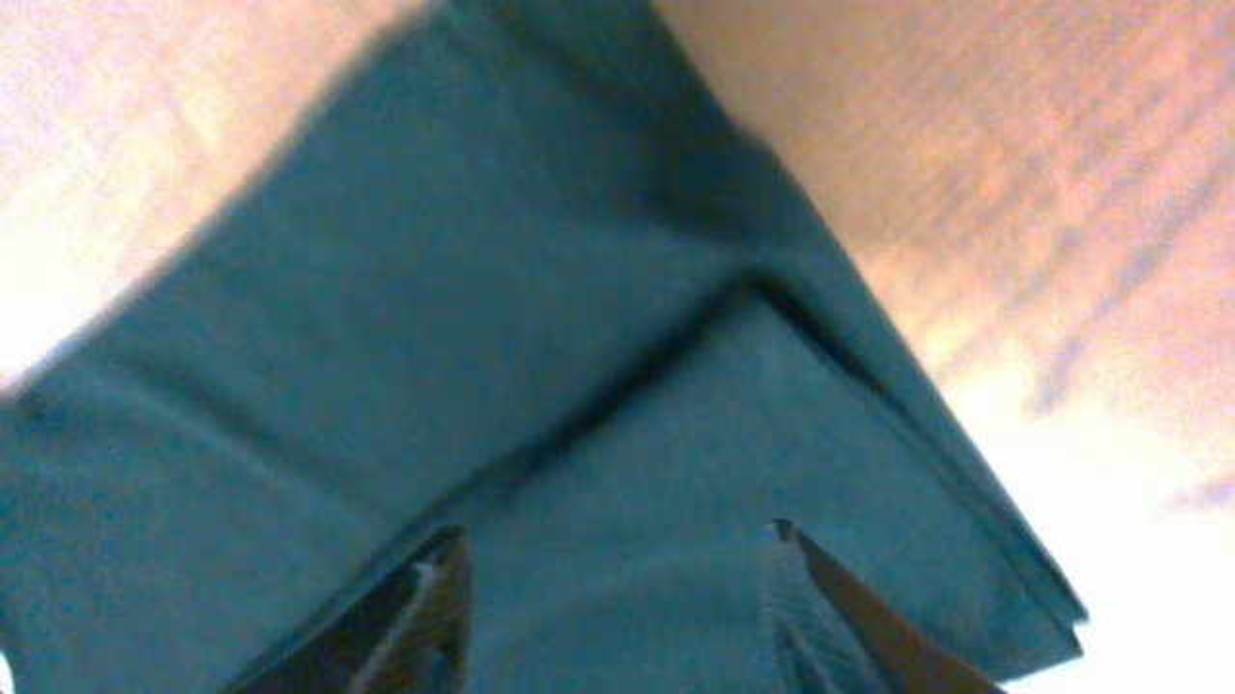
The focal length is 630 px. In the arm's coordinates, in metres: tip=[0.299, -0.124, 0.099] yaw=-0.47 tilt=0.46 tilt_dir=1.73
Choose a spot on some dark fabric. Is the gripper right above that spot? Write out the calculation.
Dark fabric: at (417, 336)
Spot straight below the gripper: (710, 433)
Error right in the image ~ -0.105 m
Error up in the image ~ 0.030 m
Image right, in the arm's axes = (cos(yaw), sin(yaw)) = (cos(-0.47), sin(-0.47)) = (0.892, -0.453)
Image up, in the arm's axes = (-sin(yaw), cos(yaw)) = (0.453, 0.892)
Move = error right * image right + error up * image up = -0.105 * (0.892, -0.453) + 0.030 * (0.453, 0.892) = (-0.080, 0.074) m
Goal = tip + move = (0.299, -0.124) + (-0.080, 0.074) = (0.219, -0.050) m
Length of the move = sqrt((-0.080)**2 + 0.074**2) = 0.109 m
Lined up (within 0.02 m)? 0.109 >= 0.02, so no
